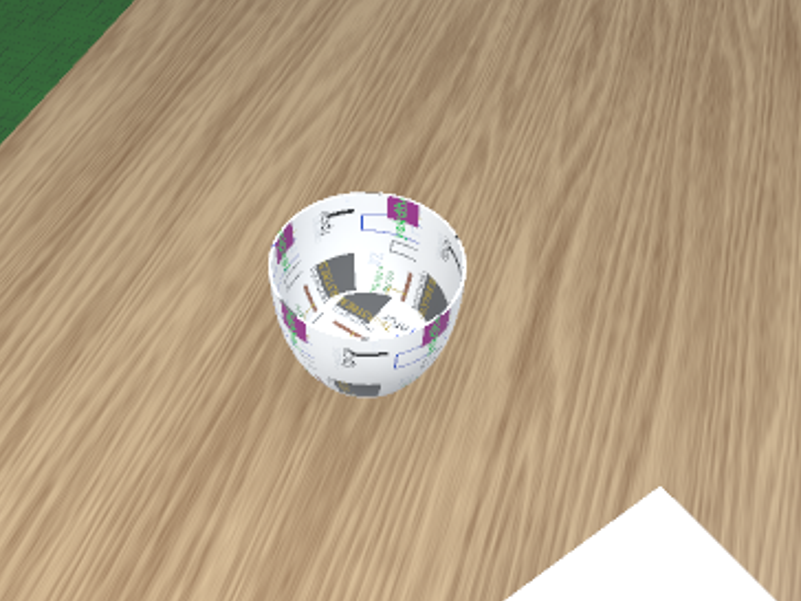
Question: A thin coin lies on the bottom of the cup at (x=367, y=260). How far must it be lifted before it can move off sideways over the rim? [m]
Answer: 0.056 m

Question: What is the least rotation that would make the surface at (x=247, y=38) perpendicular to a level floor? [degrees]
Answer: 90°

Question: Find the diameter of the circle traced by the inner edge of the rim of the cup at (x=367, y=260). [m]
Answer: 0.080 m

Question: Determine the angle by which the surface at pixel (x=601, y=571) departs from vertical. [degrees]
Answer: 90°

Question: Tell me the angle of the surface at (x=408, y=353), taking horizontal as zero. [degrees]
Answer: 87°

